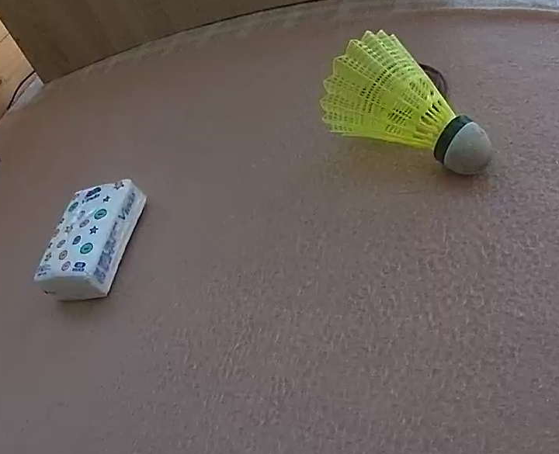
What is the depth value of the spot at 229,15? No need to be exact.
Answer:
Around 459 millimetres.
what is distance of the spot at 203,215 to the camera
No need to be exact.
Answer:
Around 279 millimetres.
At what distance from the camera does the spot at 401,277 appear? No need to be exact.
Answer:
Around 201 millimetres.
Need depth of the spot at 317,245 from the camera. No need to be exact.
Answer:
Around 230 millimetres.
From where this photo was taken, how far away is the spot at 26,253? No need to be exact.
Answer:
Around 354 millimetres.
